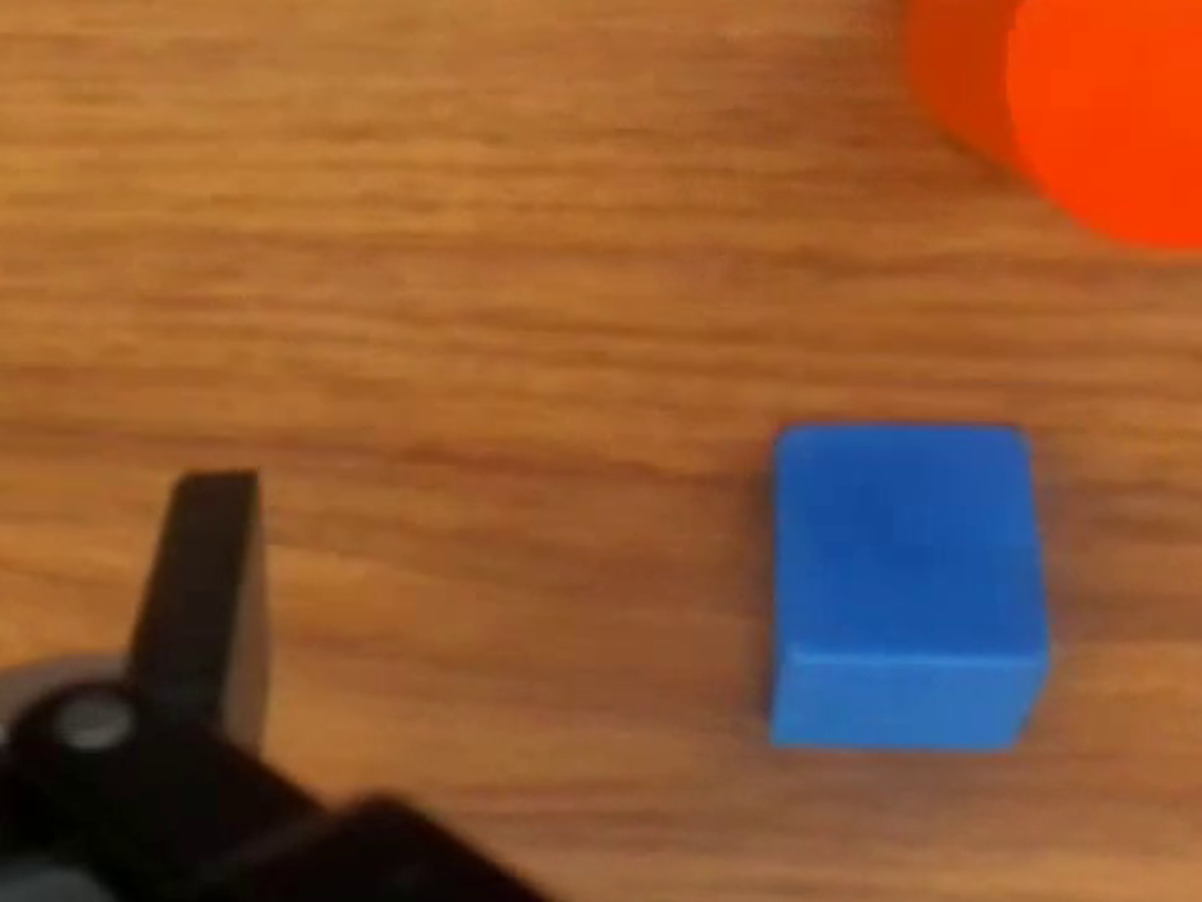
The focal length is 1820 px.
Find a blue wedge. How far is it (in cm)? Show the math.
Pixel: (908, 583)
Opposite edges: (908, 424), (908, 749)
Span in pixels = 749 - 424 = 325 px
True span ≈ 3.8 cm
Distance from the camera = focal length × true span / span in pixels = 1820 × 3.8 / 325 = 21.3 cm
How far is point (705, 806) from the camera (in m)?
0.228
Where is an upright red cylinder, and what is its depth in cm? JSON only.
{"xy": [1198, 65], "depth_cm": 14.7}
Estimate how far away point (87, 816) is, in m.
0.105
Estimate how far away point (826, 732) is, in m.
0.213
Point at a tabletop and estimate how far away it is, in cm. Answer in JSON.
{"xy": [358, 3], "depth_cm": 21.6}
